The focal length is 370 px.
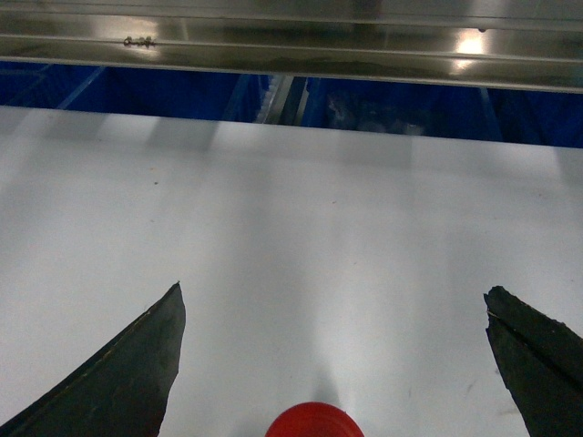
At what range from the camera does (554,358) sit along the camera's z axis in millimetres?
76

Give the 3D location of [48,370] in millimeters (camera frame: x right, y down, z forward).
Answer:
(-144, 84, 211)

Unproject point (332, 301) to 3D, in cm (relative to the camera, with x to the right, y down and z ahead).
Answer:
(2.1, 4.6, 22.3)

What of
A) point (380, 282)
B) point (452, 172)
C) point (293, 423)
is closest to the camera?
point (293, 423)

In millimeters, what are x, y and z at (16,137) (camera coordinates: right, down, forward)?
(-240, -75, 312)

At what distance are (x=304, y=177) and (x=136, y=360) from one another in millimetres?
210

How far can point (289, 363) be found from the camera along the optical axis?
0.205 metres

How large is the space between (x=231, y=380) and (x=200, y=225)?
0.348ft

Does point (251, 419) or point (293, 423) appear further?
point (251, 419)

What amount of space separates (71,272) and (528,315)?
25.9 centimetres

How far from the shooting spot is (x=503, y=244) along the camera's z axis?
23.9 cm

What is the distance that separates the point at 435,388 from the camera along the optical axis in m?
0.196

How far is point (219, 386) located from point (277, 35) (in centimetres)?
19.7

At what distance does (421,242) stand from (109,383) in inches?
8.20

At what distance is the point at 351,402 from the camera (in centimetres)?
19.3

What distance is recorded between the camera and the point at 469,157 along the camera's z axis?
27.9 centimetres

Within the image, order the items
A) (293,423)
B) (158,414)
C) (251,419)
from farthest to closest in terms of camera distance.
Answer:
1. (251,419)
2. (293,423)
3. (158,414)

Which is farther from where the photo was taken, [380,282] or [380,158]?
[380,158]

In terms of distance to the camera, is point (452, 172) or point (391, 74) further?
point (452, 172)

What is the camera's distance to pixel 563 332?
0.078 meters

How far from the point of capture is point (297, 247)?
244 mm

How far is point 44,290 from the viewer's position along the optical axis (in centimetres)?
23.7

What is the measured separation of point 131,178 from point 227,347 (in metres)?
0.155
